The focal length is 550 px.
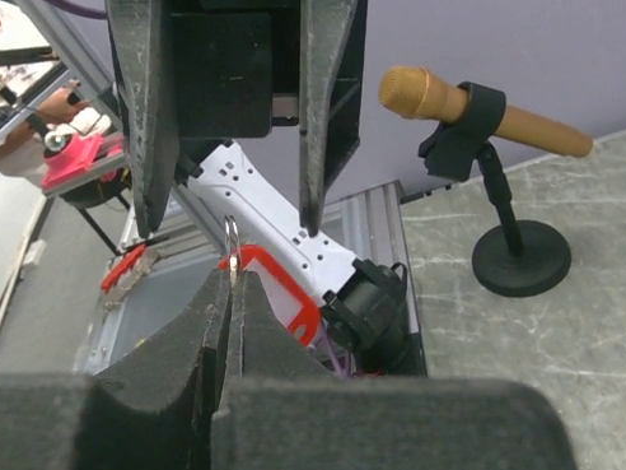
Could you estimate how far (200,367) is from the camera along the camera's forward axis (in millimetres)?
81

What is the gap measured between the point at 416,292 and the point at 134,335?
0.473 metres

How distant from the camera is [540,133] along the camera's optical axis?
569 millimetres

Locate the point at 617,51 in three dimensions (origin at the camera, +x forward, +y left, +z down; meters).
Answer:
(0.732, -0.385, -0.234)

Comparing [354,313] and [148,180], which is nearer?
[148,180]

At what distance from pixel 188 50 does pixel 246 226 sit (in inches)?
15.01

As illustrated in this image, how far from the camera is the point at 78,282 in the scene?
8.238 ft

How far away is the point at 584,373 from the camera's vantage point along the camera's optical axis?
58.8 centimetres

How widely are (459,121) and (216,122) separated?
375 millimetres

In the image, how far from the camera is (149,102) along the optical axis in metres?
0.162

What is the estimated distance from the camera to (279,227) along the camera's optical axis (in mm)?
575

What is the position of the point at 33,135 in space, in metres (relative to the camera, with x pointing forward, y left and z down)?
(1.470, 0.788, -0.279)

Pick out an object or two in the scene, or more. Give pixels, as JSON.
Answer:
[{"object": "thin metal ring", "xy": [230, 242]}, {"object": "tag", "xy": [279, 284]}]

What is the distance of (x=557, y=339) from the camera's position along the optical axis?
62.1cm

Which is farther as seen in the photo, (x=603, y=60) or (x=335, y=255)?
(x=603, y=60)

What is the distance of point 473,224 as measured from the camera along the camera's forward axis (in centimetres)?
77.3

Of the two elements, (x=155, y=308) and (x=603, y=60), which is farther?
(x=155, y=308)

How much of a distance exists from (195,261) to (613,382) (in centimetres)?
64.5
